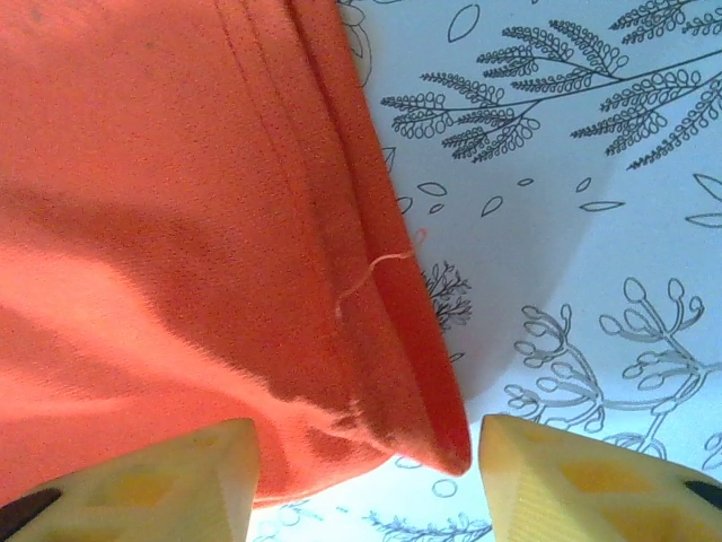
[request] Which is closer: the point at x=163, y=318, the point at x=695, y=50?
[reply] the point at x=695, y=50
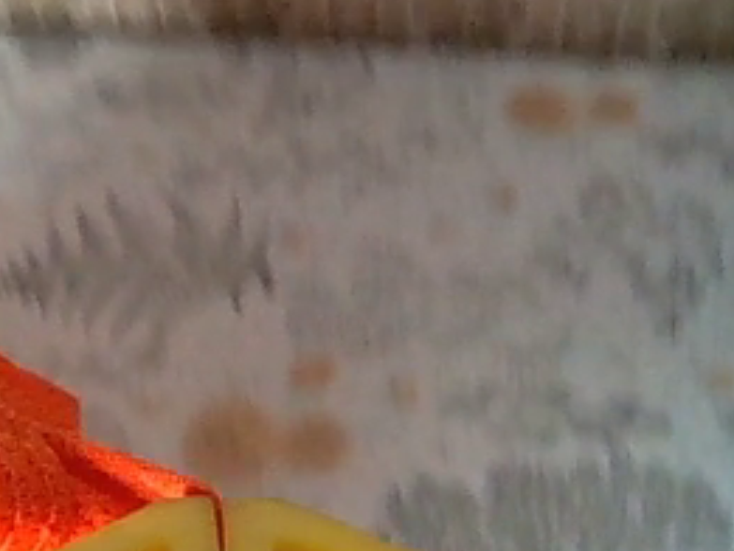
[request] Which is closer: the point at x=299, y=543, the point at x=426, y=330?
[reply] the point at x=299, y=543
